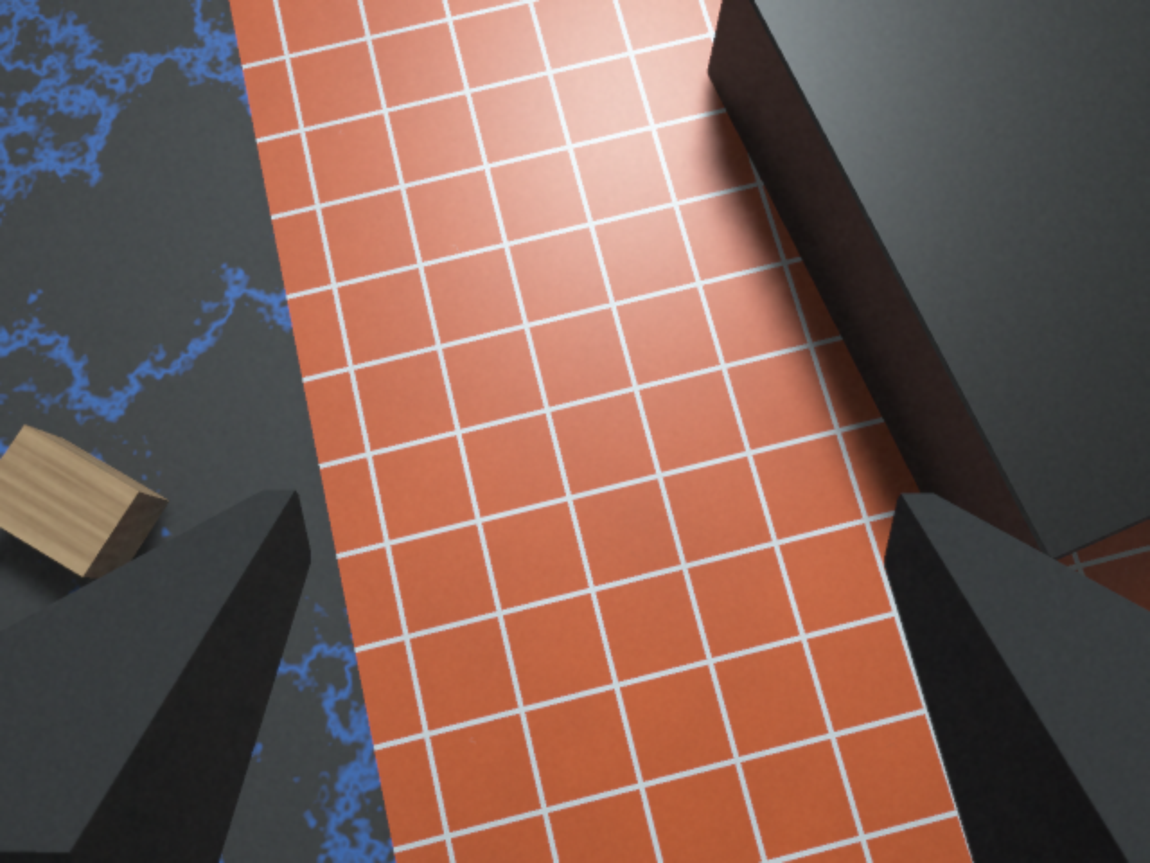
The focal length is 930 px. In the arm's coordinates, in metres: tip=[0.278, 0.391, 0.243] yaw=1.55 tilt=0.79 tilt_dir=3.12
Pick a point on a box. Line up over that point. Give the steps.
Box: at (973, 232)
Spot straight below the gripper: (593, 587)
Offset right in the picture ≈ 0.085 m
Offset up in the picture ≈ 0.078 m
Picture right, in the arm's axes = (cos(yaw), sin(yaw)) = (cos(1.55), sin(1.55)) = (0.021, 1.000)
Picture up, in the arm's axes = (-sin(yaw), cos(yaw)) = (-1.000, 0.021)
Move = offset right × picture right + offset up × picture up = 0.085 × (0.021, 1.000) + 0.078 × (-1.000, 0.021) = (-0.076, 0.087) m
Goal = tip + move = (0.278, 0.391) + (-0.076, 0.087) = (0.202, 0.478) m
Distance to move = √((-0.076)² + 0.087²) = 0.116 m
Lined up before the move (within 0.02 m)? 0.116 ≥ 0.02, so no
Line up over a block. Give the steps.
Block: at (74, 504)
Spot straight below the gripper: (593, 587)
Offset right in the picture ≈ -0.129 m
Offset up in the picture ≈ 0.018 m
Picture right, in the arm's axes = (cos(yaw), sin(yaw)) = (cos(1.55), sin(1.55)) = (0.021, 1.000)
Picture up, in the arm's axes = (-sin(yaw), cos(yaw)) = (-1.000, 0.021)
Move = offset right × picture right + offset up × picture up = -0.129 × (0.021, 1.000) + 0.018 × (-1.000, 0.021) = (-0.021, -0.129) m
Goal = tip + move = (0.278, 0.391) + (-0.021, -0.129) = (0.257, 0.262) m
Distance to move = √((-0.021)² + (-0.129)²) = 0.131 m
Lined up before the move (within 0.02 m)? 0.131 ≥ 0.02, so no
